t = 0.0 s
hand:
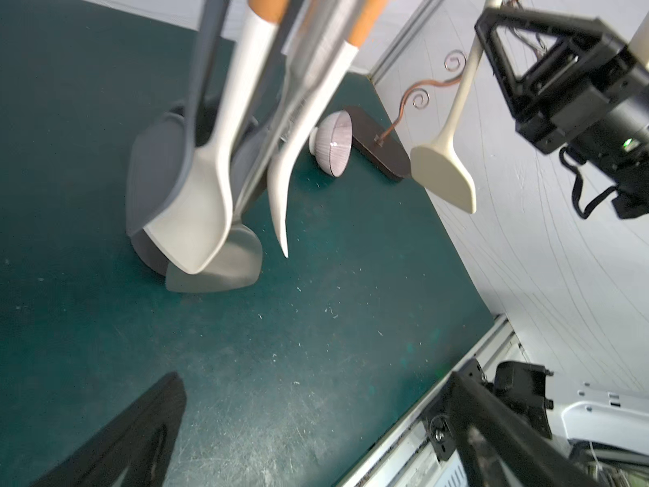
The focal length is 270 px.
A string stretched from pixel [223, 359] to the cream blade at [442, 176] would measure 31.5 cm.
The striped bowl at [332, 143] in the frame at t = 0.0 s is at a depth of 47.9 cm.
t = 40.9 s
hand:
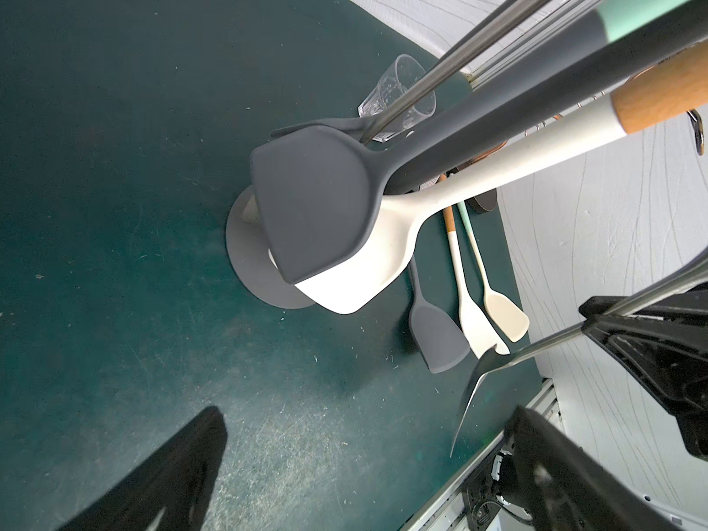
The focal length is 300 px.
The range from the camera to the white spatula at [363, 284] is 21.5 cm.
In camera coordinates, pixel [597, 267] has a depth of 57.8 cm.
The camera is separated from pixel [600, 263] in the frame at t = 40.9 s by 57.4 cm.
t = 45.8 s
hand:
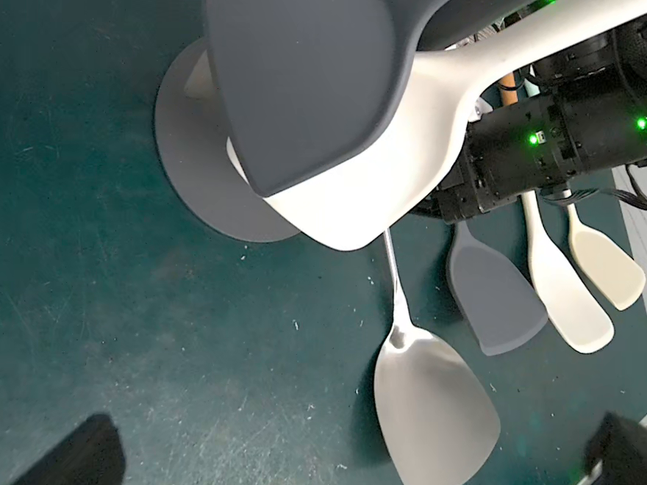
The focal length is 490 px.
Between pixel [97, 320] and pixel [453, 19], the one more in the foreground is pixel [453, 19].
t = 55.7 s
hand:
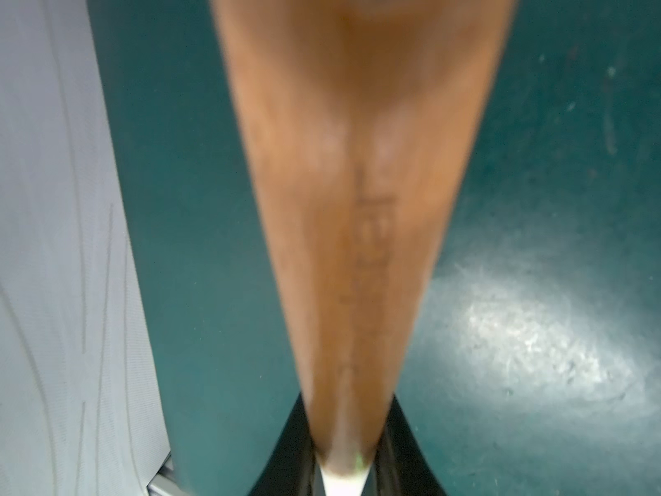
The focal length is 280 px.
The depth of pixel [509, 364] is 11.5 cm.
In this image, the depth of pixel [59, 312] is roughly 18.3 cm.
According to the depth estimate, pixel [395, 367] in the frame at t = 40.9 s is 39.3 cm from the camera.
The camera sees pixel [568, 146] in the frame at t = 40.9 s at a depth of 11.2 cm.
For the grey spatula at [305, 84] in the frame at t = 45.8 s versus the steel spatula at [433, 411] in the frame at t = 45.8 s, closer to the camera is the grey spatula.
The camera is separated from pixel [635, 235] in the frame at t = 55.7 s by 8.2 cm.
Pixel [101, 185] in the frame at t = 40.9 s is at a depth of 24.0 cm.
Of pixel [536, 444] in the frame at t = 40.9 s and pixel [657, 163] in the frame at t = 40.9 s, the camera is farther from pixel [657, 163] in the frame at t = 40.9 s.
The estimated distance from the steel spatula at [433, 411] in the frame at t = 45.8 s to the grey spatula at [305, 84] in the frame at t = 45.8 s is 26.4 cm.
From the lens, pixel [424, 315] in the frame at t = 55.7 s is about 12.0 cm away.
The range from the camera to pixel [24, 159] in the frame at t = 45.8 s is 25.9 cm.
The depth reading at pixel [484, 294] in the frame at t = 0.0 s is 70.9 cm.
